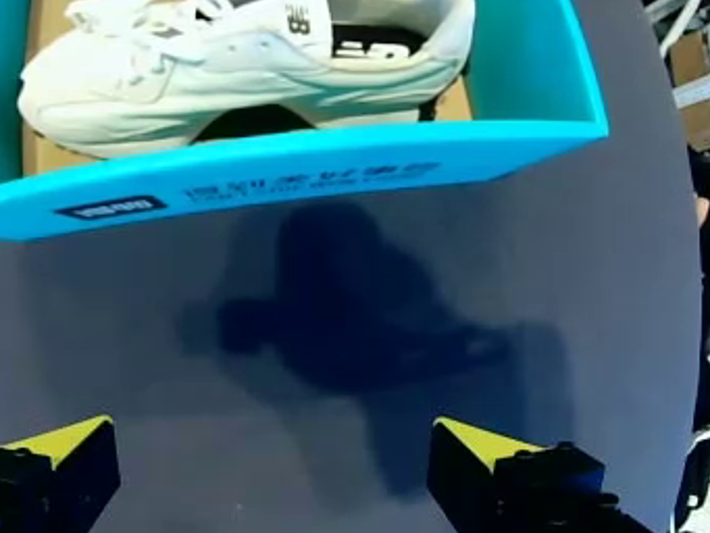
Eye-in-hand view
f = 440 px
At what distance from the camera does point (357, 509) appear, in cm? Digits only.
31.6
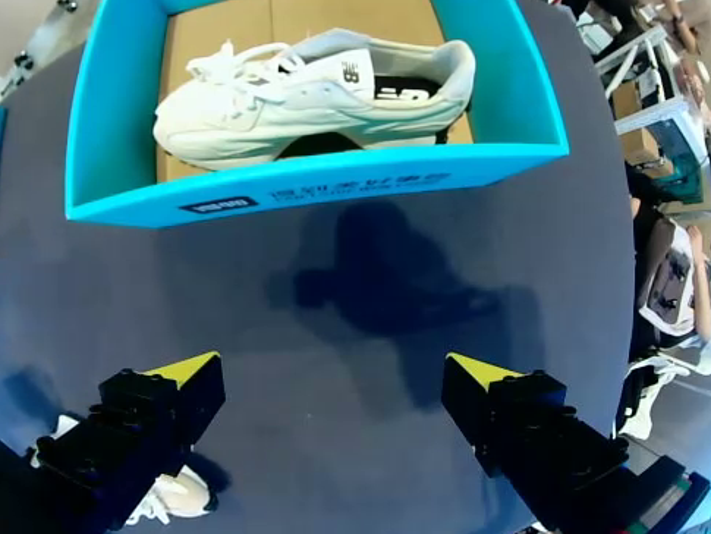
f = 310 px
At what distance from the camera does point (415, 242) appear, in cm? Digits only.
31.1
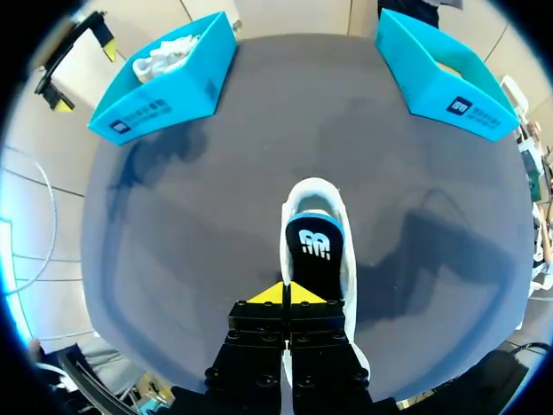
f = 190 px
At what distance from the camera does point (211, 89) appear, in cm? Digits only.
30.8
